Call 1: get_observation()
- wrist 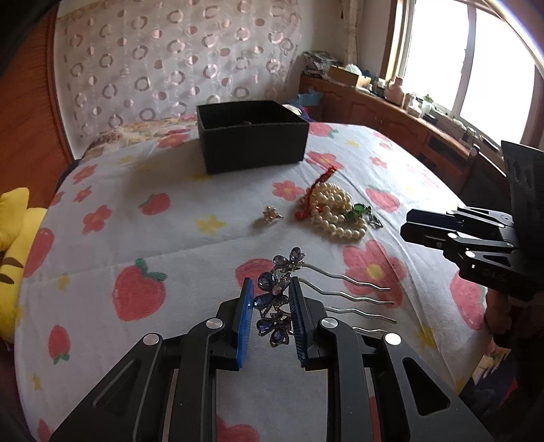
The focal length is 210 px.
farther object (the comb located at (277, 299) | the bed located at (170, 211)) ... bed
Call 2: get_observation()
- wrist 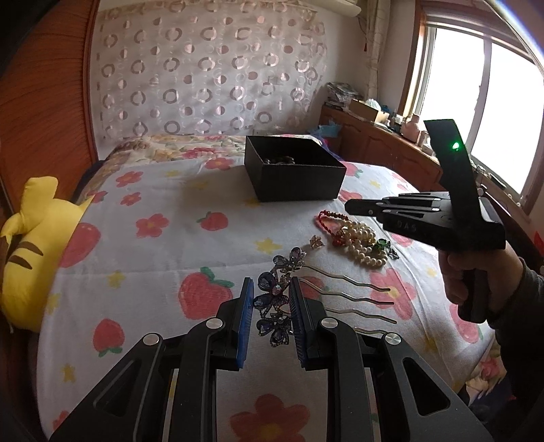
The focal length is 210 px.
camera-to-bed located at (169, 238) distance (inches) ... 8
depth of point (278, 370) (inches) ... 5
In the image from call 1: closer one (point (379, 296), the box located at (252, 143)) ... point (379, 296)
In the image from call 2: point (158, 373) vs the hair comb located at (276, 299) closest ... point (158, 373)
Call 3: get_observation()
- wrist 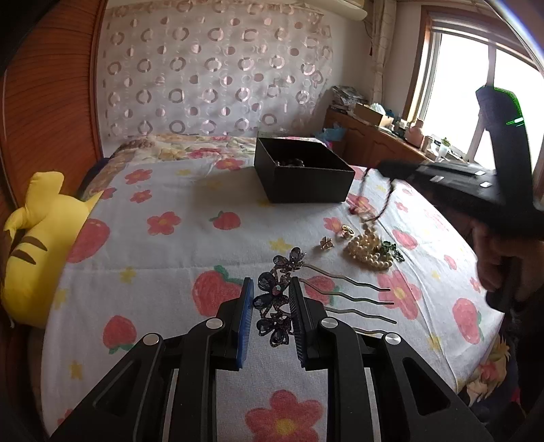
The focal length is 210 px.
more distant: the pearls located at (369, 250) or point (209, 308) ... pearls located at (369, 250)
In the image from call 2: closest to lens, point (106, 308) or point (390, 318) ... point (106, 308)
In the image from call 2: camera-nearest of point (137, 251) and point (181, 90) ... point (137, 251)
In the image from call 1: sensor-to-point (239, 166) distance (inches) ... 9
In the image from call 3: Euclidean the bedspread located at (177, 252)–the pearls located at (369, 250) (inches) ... 9
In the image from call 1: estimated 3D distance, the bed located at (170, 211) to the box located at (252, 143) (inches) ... 5
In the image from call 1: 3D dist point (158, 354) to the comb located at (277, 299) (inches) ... 3
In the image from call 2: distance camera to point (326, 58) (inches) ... 63
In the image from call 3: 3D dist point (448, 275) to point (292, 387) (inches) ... 11
